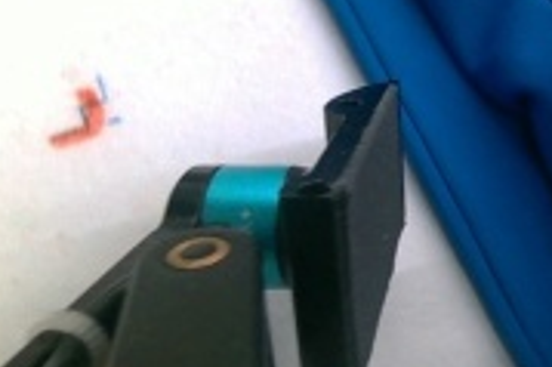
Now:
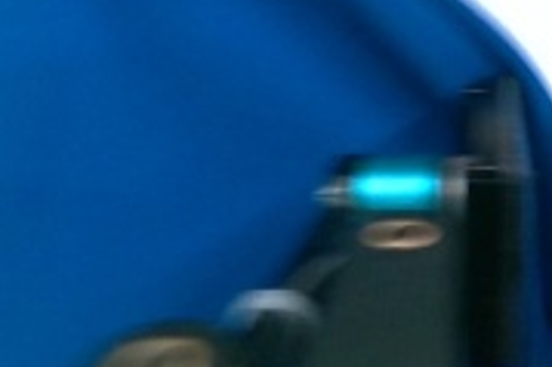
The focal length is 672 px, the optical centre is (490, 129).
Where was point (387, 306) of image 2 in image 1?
on the gripper
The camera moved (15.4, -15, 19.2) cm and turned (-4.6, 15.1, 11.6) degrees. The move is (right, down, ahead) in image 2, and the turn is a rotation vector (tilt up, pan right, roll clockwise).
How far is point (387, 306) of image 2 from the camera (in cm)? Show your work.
In image 1: it moves with the camera, so can't triangulate
Depth by eye ≈ 6.2 cm
